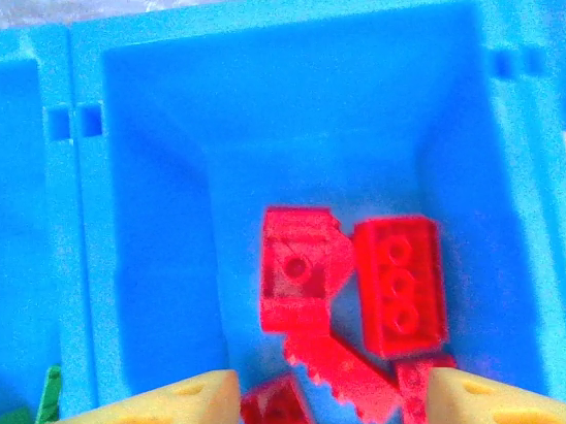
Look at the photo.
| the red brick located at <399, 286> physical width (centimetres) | 4.2 |
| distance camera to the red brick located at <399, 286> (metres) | 0.200 |
